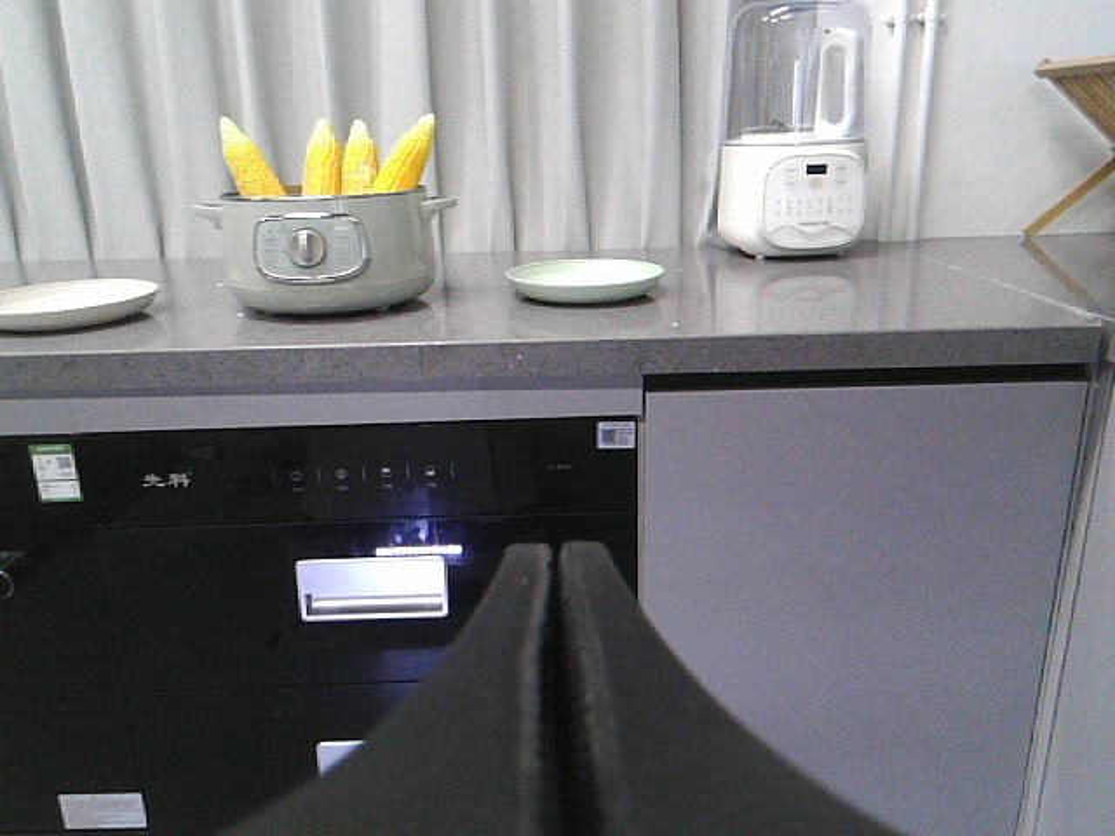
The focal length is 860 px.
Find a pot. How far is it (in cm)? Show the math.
Position in the image: (338, 253)
Edge pixels: (225, 255), (434, 247)
Apparent size = √((434 − 225)² + (255 − 247)²) = 209 px
True size ≈ 23.3 cm
Distance = focal length × true size / apparent size = 860 × 23.3 / 209 = 95.9 cm
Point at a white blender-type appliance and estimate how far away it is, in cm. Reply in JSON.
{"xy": [795, 147], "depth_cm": 122.9}
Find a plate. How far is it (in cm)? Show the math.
Position in the image: (636, 274)
Edge pixels: (511, 280), (659, 280)
Apparent size = 659 − 511 = 148 px
True size ≈ 17.6 cm
Distance = focal length × true size / apparent size = 860 × 17.6 / 148 = 102.3 cm
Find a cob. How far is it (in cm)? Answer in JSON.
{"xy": [256, 182], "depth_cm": 101.8}
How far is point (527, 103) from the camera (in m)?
1.408
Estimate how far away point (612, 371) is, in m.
0.871
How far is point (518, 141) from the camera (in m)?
1.426
